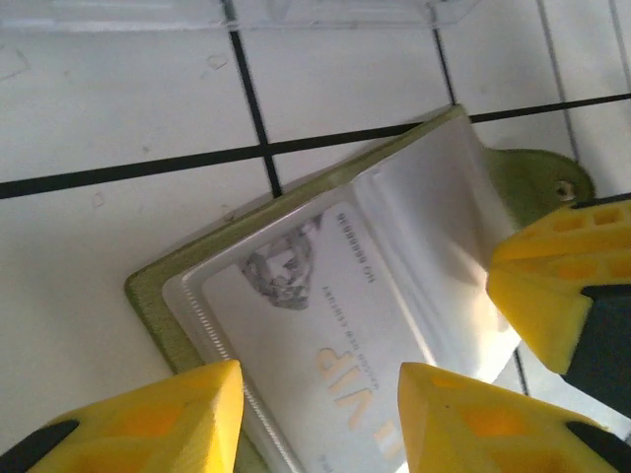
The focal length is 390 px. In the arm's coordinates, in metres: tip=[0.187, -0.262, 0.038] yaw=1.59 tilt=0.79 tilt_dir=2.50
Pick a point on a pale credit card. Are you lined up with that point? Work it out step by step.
Pale credit card: at (315, 335)
Going straight down, the gripper lands at: (275, 364)
Offset right in the image ≈ 0.013 m
Offset up in the image ≈ 0.008 m
Image right, in the arm's axes = (cos(yaw), sin(yaw)) = (cos(1.59), sin(1.59)) = (-0.019, 1.000)
Image up, in the arm's axes = (-sin(yaw), cos(yaw)) = (-1.000, -0.019)
Move = offset right × image right + offset up × image up = 0.013 × (-0.019, 1.000) + 0.008 × (-1.000, -0.019) = (-0.008, 0.013) m
New position = tip + move = (0.187, -0.262) + (-0.008, 0.013) = (0.179, -0.249) m
Length of the move = √((-0.008)² + 0.013²) = 0.015 m
Lined up (within 0.02 m)? 0.015 < 0.02, so yes
